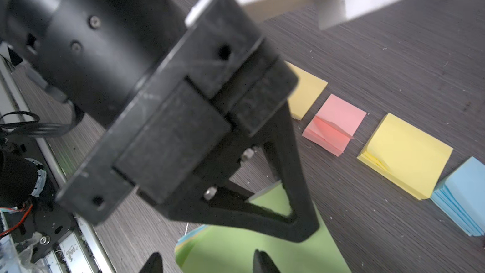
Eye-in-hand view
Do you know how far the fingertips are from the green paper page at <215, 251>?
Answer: 1.5 cm
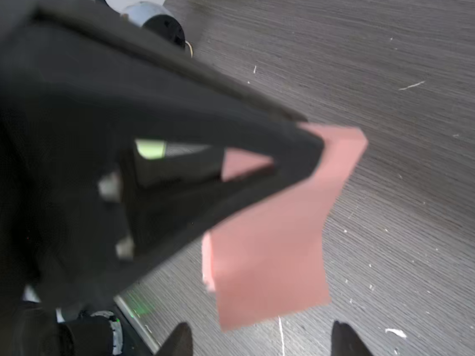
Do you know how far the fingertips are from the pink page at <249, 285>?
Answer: 2.1 cm
